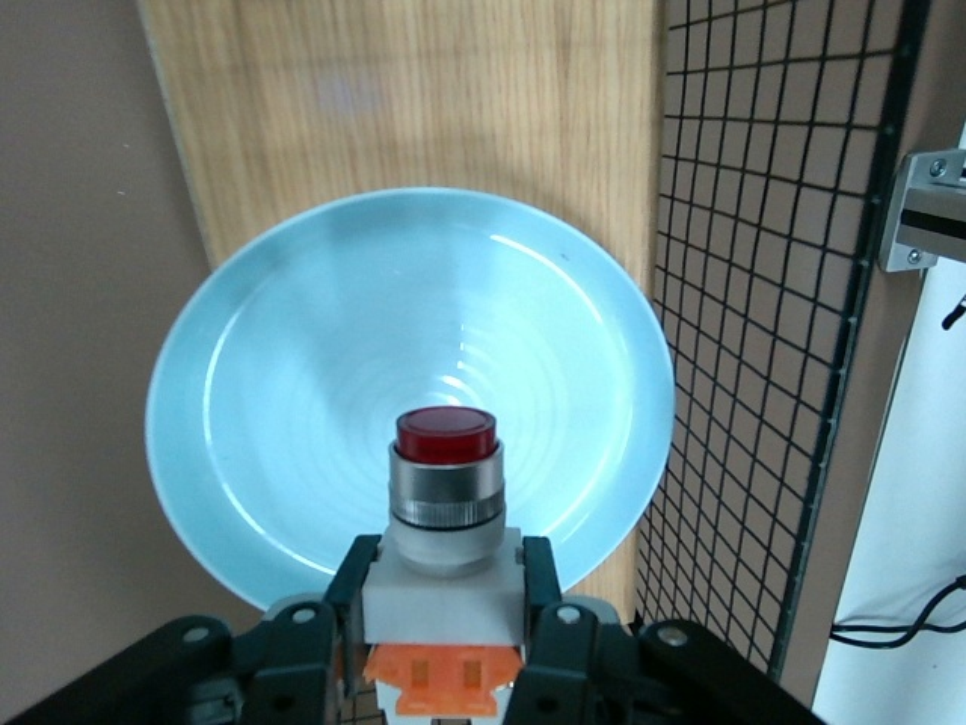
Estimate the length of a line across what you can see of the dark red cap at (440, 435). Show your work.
True span ≈ 2.2 cm
Edge pixels: (397, 435), (495, 435)
Apparent span = 495 - 397 = 98 px
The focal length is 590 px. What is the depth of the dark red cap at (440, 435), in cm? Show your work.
Distance = focal length · true span / apparent span = 590 · 2.2 / 98 = 13.2 cm
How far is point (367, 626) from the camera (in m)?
0.131
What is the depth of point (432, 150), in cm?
18.5
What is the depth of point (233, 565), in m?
0.214
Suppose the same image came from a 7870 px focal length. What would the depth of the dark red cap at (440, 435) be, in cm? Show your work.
Distance = focal length · true span / apparent span = 7870 · 2.2 / 98 = 176.7 cm
